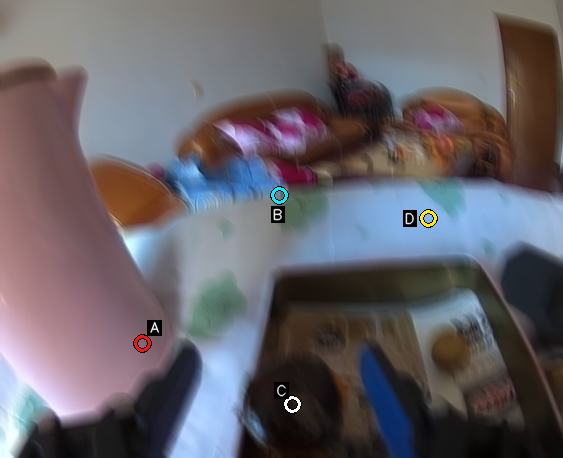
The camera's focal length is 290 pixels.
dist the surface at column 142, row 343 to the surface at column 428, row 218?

250 mm

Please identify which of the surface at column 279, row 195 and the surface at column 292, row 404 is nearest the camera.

The surface at column 292, row 404

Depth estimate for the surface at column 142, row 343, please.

174 mm

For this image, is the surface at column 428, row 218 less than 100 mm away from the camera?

No

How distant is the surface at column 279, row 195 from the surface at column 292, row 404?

207 mm

